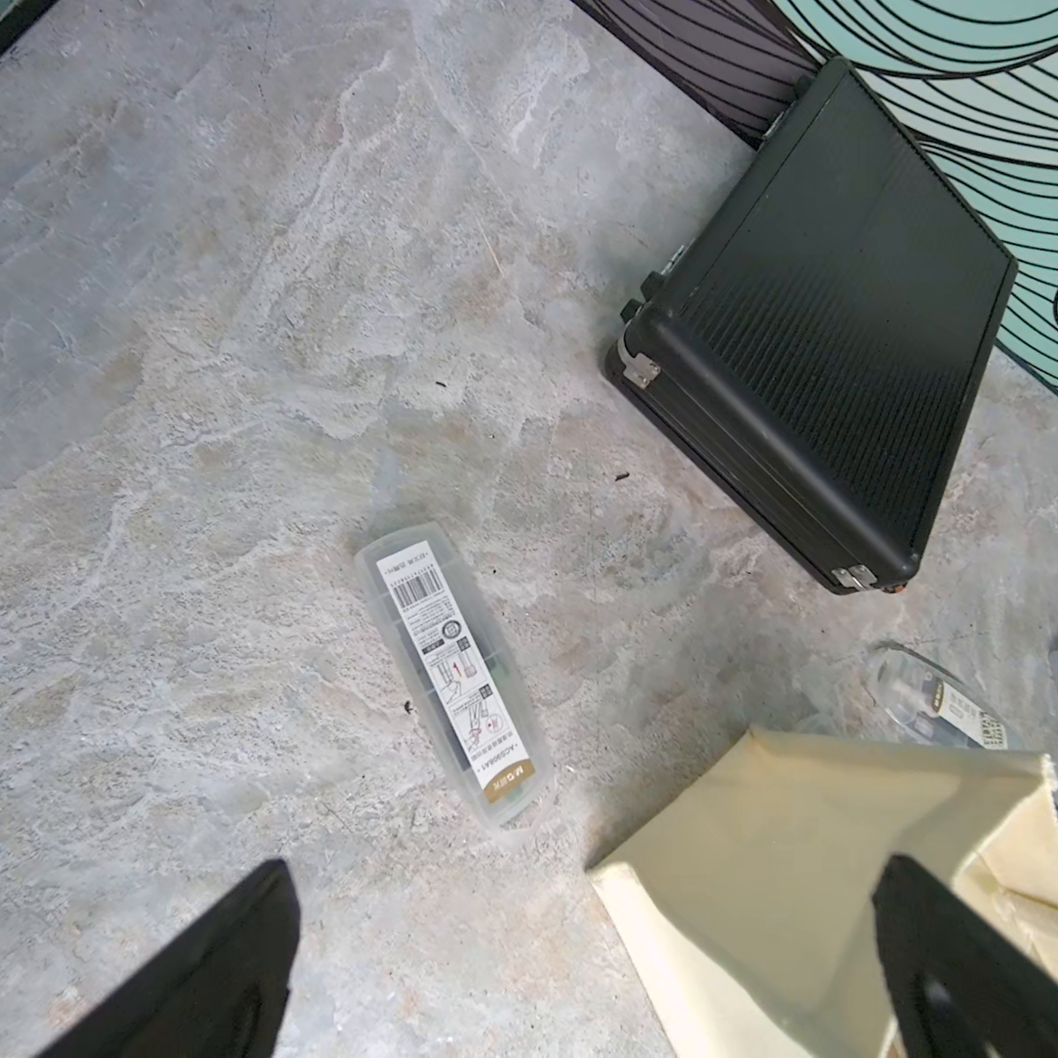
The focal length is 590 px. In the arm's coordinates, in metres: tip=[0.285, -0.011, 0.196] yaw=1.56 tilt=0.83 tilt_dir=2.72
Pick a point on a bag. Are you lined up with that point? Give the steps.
Bag: pixel (805, 852)
Where the gripper would land if it went straight down: (413, 777)
Offset right in the image ≈ 0.138 m
Offset up in the image ≈ -0.024 m
Image right, in the arm's axes = (cos(yaw), sin(yaw)) = (cos(1.56), sin(1.56)) = (0.011, 1.000)
Image up, in the arm's axes = (-sin(yaw), cos(yaw)) = (-1.000, 0.011)
Move = offset right × image right + offset up × image up = 0.138 × (0.011, 1.000) + (-0.024) × (-1.000, 0.011) = (0.026, 0.138) m
Goal = tip + move = (0.285, -0.011) + (0.026, 0.138) = (0.311, 0.127) m
Distance to move = √(0.026² + 0.138²) = 0.140 m
Lined up (within 0.02 m)? 0.140 ≥ 0.02, so no
